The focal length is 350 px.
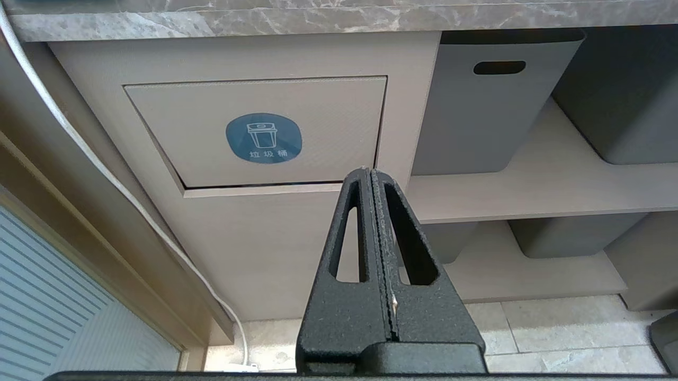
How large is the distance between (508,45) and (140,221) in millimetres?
599

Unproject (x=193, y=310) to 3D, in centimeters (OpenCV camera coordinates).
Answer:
(-32.6, 26.3, 77.9)

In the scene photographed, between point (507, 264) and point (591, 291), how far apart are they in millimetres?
238

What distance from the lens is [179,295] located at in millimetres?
719

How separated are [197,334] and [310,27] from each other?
81.0 centimetres

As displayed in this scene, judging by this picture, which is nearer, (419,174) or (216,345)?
(419,174)

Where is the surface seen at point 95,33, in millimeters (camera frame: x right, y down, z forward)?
(-215, -142, 305)

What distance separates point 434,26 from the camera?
323 millimetres

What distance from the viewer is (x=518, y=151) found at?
779 millimetres

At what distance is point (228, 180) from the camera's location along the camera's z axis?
1.775 ft

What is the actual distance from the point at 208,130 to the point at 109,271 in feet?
0.975

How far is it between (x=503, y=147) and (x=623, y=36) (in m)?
0.321

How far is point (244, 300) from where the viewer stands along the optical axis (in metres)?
0.856

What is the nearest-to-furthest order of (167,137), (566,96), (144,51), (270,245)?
(144,51) < (167,137) < (270,245) < (566,96)

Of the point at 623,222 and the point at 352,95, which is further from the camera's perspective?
the point at 623,222

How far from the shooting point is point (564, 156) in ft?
2.512

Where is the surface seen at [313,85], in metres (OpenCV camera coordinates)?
(-0.030, -0.127, 0.407)

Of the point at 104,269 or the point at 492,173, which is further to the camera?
the point at 492,173

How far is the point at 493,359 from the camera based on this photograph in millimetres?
903

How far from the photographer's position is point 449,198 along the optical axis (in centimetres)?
69.3

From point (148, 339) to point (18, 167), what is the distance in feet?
1.409

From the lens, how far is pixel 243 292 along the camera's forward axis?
823 millimetres

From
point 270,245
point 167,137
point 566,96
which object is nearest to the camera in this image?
point 167,137
